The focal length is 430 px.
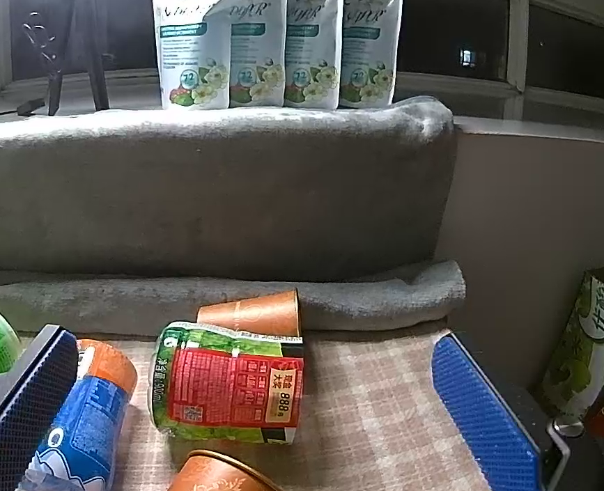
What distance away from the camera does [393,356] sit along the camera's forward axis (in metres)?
0.383

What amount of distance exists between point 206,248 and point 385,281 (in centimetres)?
18.2

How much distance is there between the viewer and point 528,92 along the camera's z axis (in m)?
1.213

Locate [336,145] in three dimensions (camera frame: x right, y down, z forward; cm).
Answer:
(3.2, -9.2, 38.8)

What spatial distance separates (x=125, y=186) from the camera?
366 mm

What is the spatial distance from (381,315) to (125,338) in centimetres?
24.6

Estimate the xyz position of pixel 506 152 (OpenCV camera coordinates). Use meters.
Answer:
(0.228, -0.097, 0.429)

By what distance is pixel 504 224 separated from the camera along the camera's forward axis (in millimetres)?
468

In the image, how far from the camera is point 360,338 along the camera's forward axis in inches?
16.03

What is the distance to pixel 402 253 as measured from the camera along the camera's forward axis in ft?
1.494

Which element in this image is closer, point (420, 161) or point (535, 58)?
point (420, 161)

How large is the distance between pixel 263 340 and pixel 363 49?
36.7 cm

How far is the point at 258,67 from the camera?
1.517 feet

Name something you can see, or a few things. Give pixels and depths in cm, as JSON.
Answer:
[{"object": "blue-and-orange bottle", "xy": [79, 429], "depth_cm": 21.3}, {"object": "red-labelled bottle", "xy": [229, 384], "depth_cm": 25.3}, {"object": "green bag", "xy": [598, 328], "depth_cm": 50.7}]

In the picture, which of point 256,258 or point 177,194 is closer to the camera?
point 177,194

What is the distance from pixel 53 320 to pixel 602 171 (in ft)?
2.216

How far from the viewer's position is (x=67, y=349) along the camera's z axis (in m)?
0.101

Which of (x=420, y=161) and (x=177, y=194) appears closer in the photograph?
(x=177, y=194)
